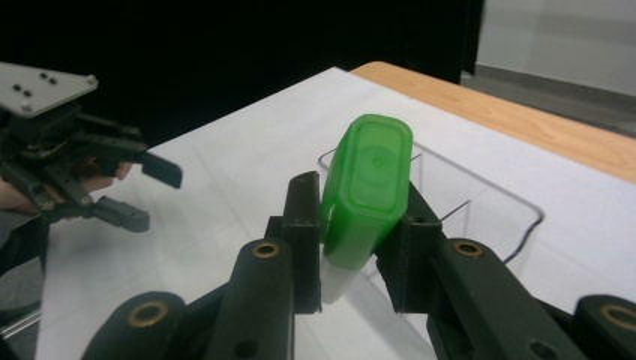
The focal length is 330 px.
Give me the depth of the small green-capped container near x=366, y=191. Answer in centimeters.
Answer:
7.6
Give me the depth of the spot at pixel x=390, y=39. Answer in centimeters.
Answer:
123.5
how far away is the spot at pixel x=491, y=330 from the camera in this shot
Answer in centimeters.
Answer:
5.0
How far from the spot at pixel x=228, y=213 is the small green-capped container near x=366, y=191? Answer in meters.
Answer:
0.318
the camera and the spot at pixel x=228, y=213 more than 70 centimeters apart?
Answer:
no
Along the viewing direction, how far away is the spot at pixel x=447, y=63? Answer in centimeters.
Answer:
149.6
